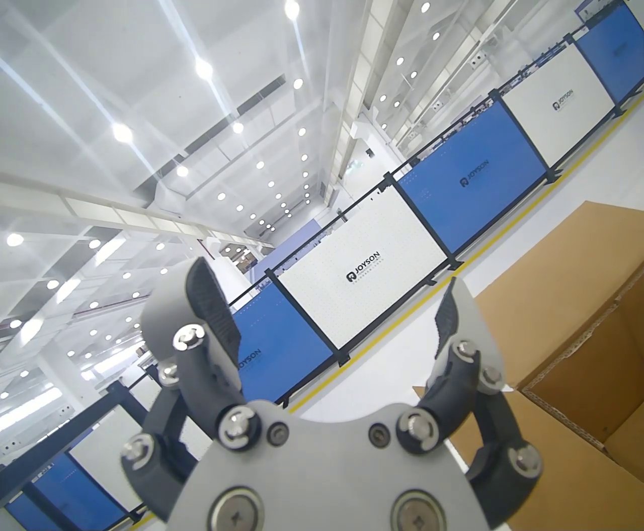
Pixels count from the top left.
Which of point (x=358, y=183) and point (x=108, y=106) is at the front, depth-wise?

Point (x=108, y=106)

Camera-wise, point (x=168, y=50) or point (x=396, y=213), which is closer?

Point (x=396, y=213)

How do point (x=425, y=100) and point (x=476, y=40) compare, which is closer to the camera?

Point (x=476, y=40)

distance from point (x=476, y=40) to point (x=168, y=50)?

10.60m

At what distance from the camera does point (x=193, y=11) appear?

5.07m

